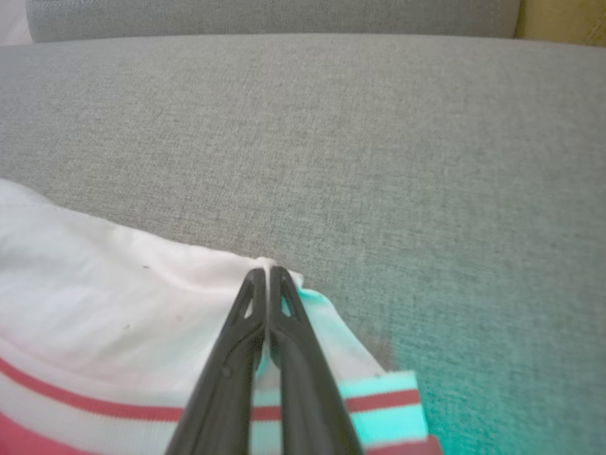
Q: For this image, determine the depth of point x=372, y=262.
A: 0.109 metres
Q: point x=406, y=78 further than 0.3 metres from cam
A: no
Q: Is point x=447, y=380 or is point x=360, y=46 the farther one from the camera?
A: point x=360, y=46
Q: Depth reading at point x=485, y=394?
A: 0.088 metres
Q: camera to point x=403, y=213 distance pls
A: 0.118 metres
